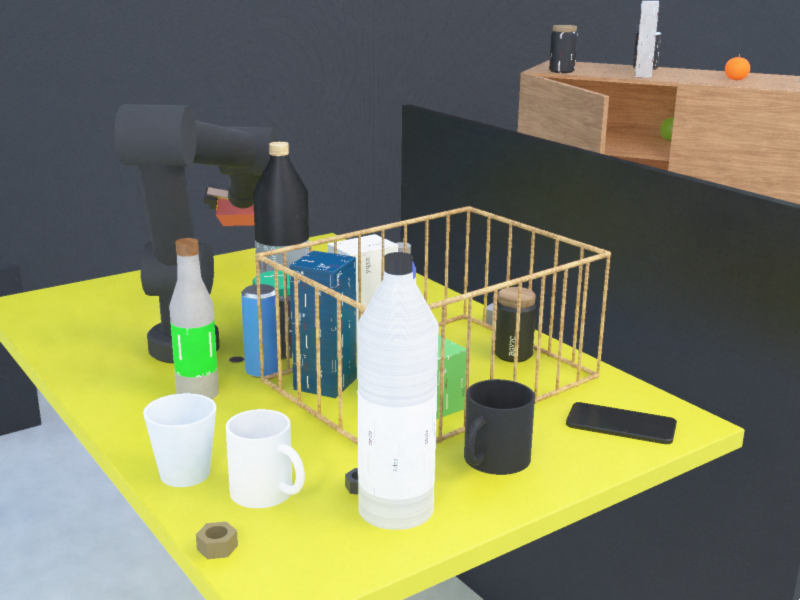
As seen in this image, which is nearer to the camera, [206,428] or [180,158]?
[206,428]

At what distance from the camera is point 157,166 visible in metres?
1.368

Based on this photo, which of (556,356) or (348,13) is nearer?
(556,356)

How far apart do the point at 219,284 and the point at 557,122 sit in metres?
1.274

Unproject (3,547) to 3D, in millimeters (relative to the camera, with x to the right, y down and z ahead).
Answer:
(-1002, 626, 2466)

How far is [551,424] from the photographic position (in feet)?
4.389

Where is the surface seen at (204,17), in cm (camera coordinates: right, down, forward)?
(-67.1, -97.0, 334.9)

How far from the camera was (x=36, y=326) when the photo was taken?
1.639 metres

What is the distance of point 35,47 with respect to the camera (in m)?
3.185

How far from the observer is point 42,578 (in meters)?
2.353

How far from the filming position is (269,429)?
3.880 feet

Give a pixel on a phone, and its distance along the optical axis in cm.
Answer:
(622,423), 132.5 cm

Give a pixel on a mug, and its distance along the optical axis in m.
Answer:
(261, 459), 1.118 m

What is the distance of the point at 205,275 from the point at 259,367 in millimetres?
168

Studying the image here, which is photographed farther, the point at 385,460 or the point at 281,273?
the point at 281,273

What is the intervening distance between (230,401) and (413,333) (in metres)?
0.462

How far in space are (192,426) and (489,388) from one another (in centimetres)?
37.9

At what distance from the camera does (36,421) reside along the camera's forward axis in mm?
3044

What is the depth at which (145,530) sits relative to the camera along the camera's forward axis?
254.1cm
